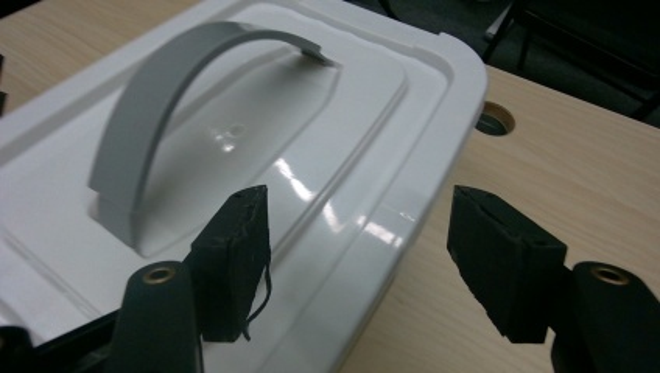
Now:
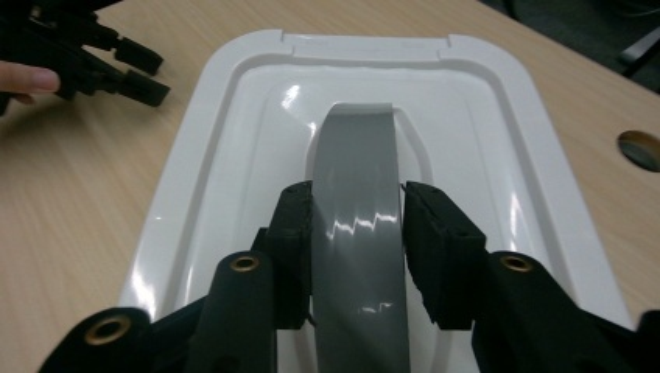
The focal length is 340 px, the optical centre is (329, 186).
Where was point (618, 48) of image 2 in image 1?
[481, 29]
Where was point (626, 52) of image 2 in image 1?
[488, 31]
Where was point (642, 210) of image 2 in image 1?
[496, 172]
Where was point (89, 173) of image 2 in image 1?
out of view
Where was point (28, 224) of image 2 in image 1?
out of view
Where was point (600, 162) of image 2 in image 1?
hidden
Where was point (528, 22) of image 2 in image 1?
[404, 17]
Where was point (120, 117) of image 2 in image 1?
out of view
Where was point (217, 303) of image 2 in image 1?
on the gripper
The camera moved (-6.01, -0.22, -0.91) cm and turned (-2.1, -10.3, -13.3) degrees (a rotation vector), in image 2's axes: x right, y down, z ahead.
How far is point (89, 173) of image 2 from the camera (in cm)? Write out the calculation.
In image 1: out of view, so can't triangulate
Estimated depth: about 29.8 cm
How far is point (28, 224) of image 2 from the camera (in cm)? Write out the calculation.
In image 1: out of view, so can't triangulate
Estimated depth: about 27.3 cm
